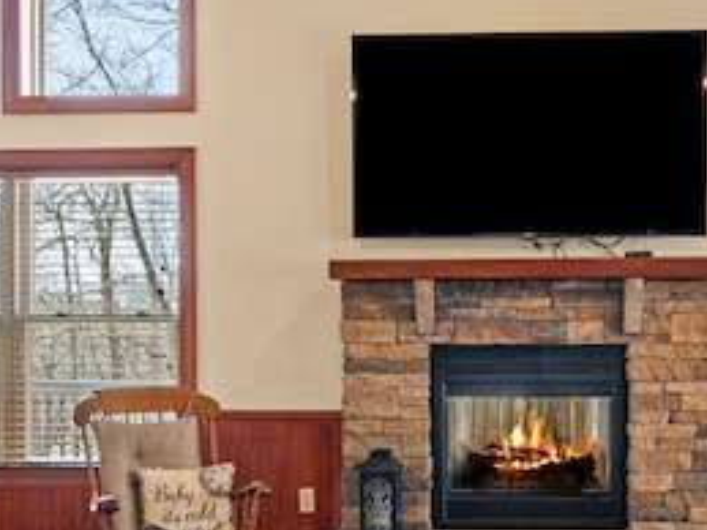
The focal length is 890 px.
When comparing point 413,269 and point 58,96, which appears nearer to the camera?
point 413,269

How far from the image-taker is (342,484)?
13.9 ft

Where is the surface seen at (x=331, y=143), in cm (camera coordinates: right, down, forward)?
(-9, -59, 453)

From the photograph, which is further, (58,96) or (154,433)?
(58,96)

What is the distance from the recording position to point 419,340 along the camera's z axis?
4183 mm

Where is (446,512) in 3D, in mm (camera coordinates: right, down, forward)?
(450, 1198, 4191)

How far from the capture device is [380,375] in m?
4.20

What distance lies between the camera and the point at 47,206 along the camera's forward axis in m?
4.85

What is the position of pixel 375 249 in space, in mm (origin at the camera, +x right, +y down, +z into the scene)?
(121, -65, 4435)

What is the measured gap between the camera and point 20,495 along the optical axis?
15.2 feet

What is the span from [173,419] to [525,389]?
166 centimetres

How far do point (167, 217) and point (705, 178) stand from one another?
8.75 ft

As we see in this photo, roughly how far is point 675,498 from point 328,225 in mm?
2135

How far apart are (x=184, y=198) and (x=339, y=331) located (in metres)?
1.03

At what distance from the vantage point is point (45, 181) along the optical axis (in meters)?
4.86

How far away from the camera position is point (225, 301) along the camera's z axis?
4548 mm

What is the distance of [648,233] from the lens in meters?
4.07

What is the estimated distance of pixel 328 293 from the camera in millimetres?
4475

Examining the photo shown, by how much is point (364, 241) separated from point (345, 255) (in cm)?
12

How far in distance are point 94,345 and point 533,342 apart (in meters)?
2.23
